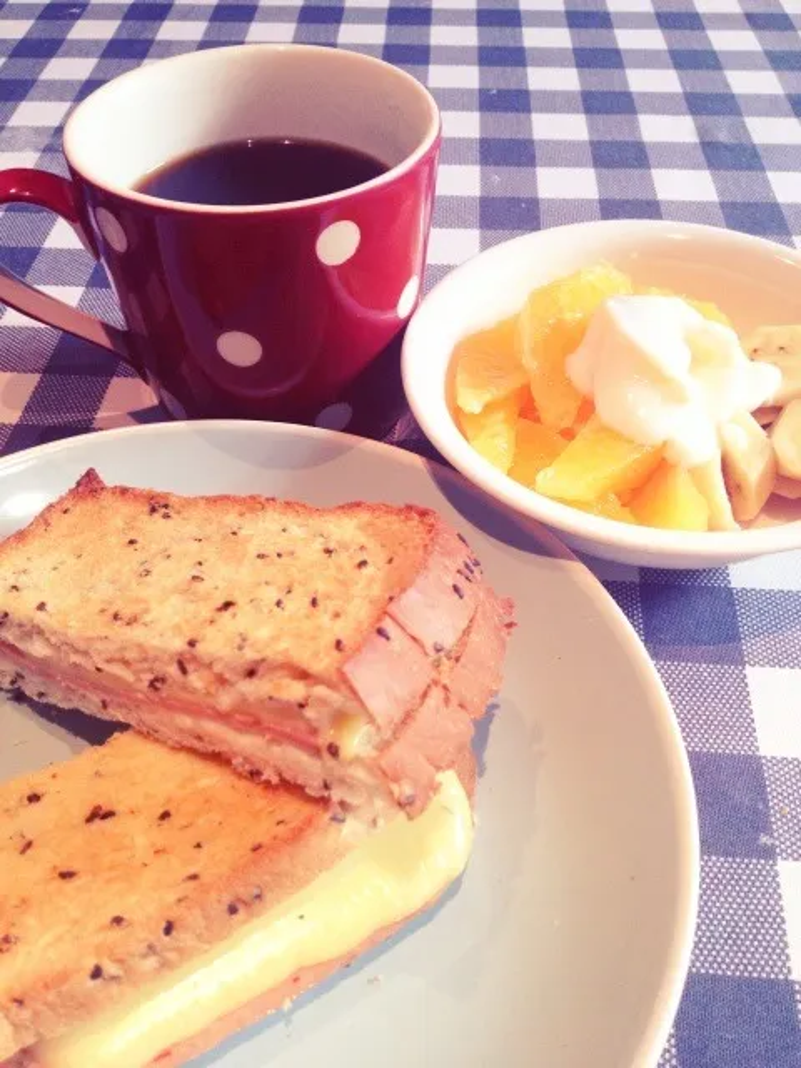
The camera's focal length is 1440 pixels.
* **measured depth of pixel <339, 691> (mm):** 314
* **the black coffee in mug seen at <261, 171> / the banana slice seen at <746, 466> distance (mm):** 152
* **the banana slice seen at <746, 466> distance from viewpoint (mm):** 362
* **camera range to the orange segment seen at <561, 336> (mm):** 377
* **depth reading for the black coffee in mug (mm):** 393
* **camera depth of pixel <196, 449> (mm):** 387
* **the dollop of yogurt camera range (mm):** 359
